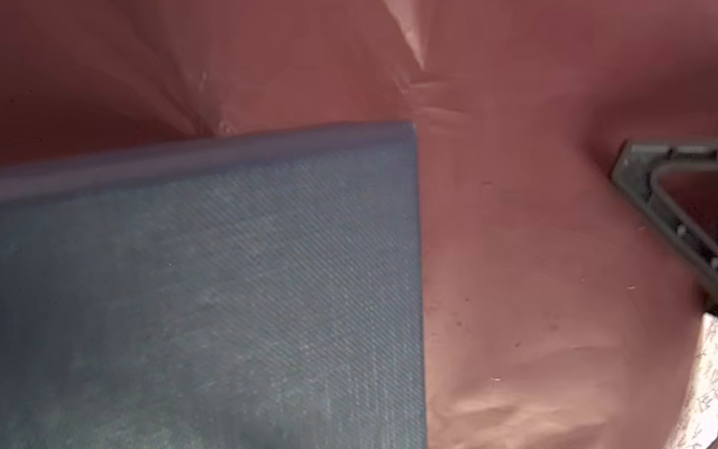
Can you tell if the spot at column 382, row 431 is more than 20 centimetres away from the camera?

No

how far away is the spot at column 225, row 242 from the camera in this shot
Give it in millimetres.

85 millimetres

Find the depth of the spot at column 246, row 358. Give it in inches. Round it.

4 inches

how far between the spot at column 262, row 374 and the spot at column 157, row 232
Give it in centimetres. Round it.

3 centimetres

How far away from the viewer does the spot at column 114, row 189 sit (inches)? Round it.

3 inches

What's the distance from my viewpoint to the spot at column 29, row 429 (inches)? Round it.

3 inches

